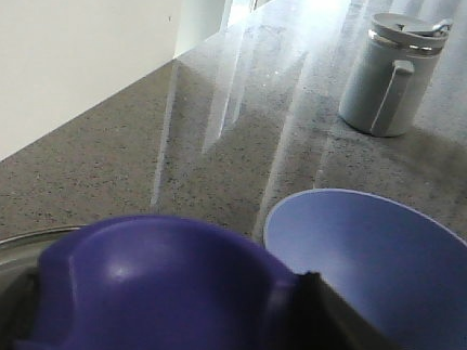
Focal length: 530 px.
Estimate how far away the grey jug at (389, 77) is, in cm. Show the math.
True size ≈ 13.9 cm
Edges: (368, 132), (413, 18)
Size in pixels = sqrt((413 - 368)^2 + (132 - 18)^2) = 123 px
Distance from the camera = focal length * true size / size in pixels = 530 * 13.9 / 123 = 59.9 cm
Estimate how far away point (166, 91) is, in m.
0.654
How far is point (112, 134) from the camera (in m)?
0.545
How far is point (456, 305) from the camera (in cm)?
36.0
